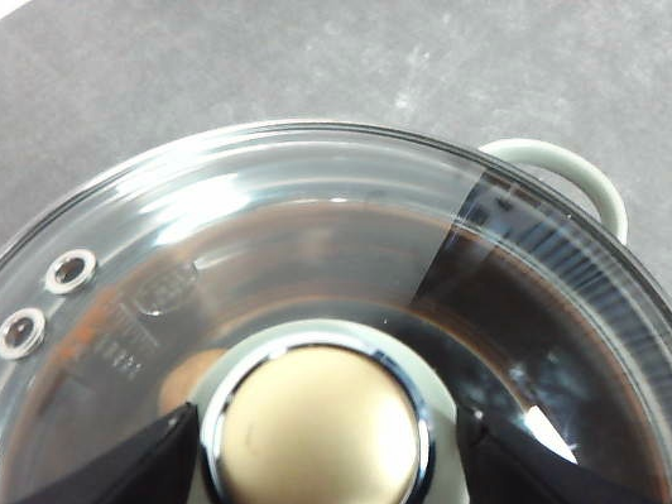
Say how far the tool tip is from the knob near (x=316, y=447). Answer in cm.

around 1.5 cm

